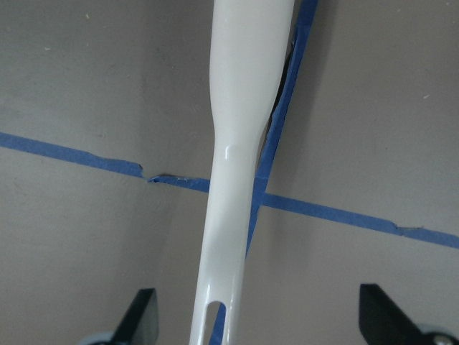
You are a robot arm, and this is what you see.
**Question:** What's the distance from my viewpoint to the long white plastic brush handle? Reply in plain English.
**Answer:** The distance between the camera and the long white plastic brush handle comes out to 158 millimetres.

